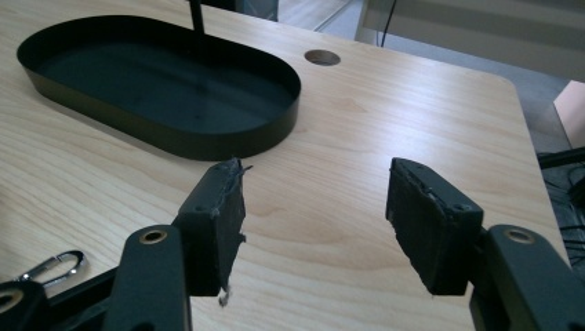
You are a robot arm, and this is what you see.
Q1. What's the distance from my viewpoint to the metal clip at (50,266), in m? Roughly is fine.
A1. Somewhere near 0.17 metres.

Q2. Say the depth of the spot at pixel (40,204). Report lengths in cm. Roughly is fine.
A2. The spot at pixel (40,204) sits about 20 centimetres away.

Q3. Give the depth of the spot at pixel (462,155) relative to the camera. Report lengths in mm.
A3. Depth: 281 millimetres.

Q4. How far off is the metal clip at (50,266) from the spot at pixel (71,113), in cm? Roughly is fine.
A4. It comes to 16 centimetres.

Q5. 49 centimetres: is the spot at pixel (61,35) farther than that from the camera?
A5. No.

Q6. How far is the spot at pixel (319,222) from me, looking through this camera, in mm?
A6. It's 212 millimetres away.

